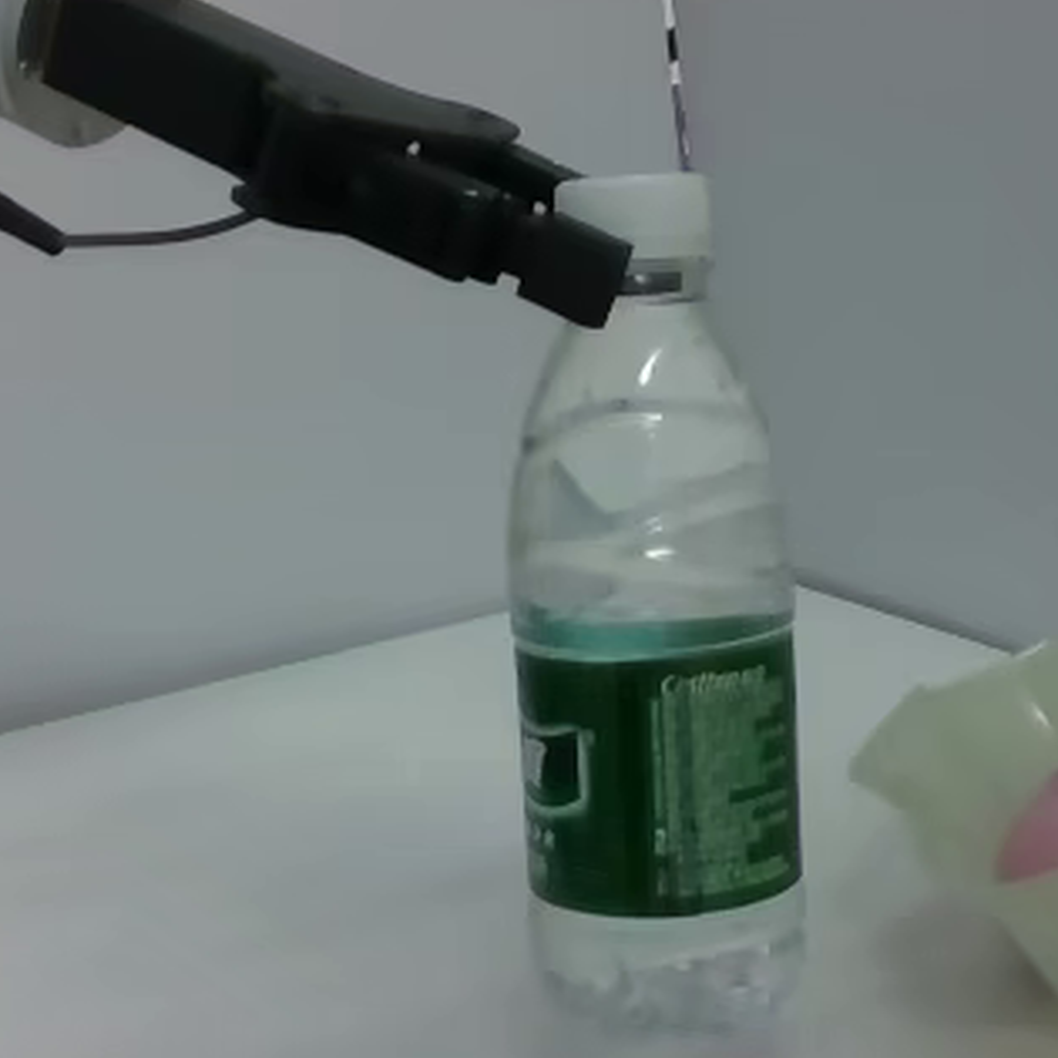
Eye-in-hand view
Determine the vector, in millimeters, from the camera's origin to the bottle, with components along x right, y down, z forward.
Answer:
(15, -4, 441)
